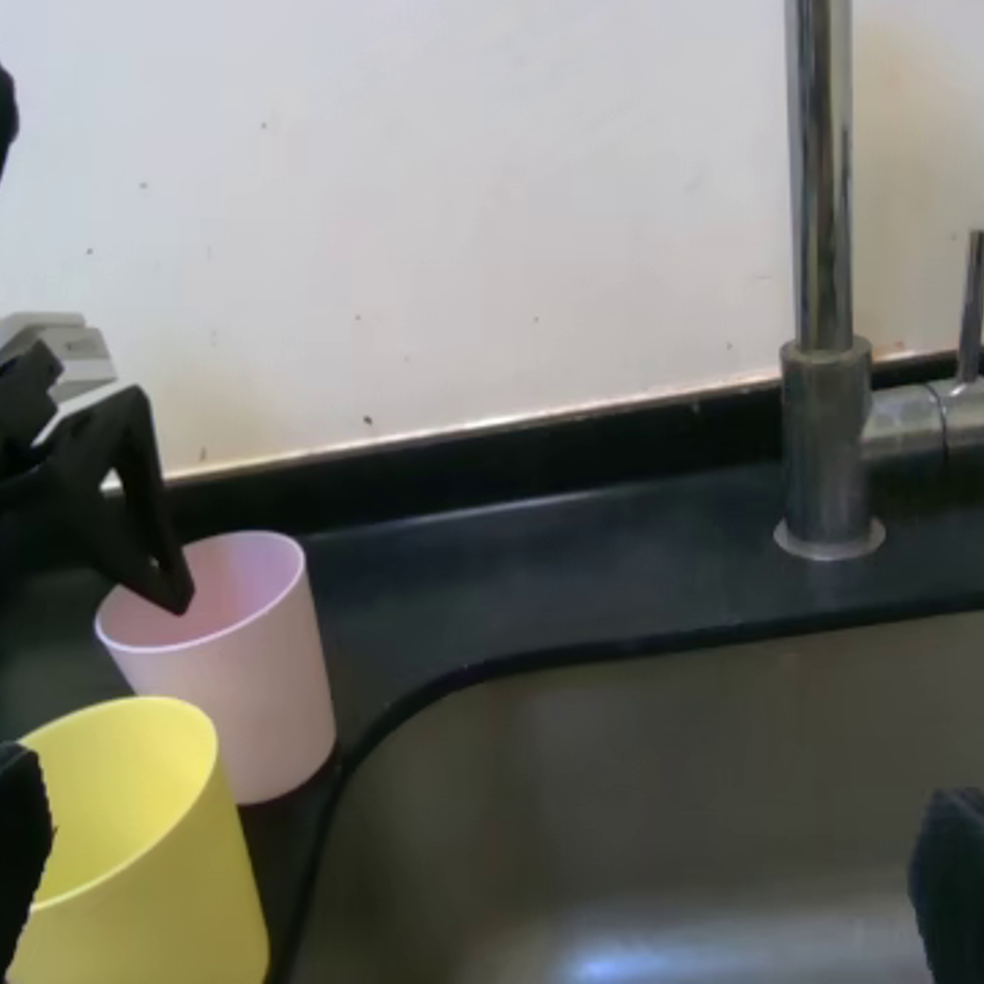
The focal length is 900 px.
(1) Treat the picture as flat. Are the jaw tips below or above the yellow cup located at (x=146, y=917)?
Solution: above
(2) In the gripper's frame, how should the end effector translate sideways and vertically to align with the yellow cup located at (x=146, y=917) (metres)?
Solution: 0.082 m left, 0.114 m down
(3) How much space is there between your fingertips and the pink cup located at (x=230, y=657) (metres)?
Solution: roughly 0.226 m
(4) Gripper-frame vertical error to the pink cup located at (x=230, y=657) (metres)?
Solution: 0.116 m down
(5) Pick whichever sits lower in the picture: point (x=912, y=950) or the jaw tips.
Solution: point (x=912, y=950)
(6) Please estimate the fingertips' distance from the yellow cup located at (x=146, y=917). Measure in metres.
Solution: roughly 0.158 m
